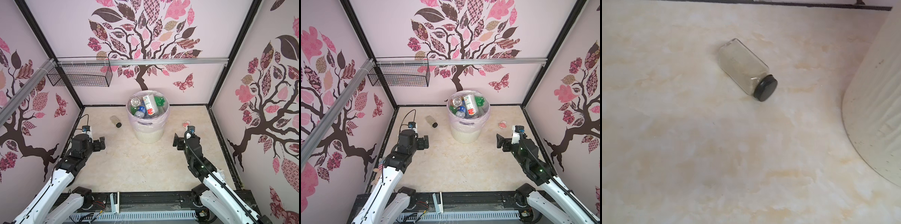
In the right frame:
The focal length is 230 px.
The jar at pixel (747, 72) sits 360 mm from the camera.
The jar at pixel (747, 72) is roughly 52 mm across.
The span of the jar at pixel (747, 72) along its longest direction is 114 mm.
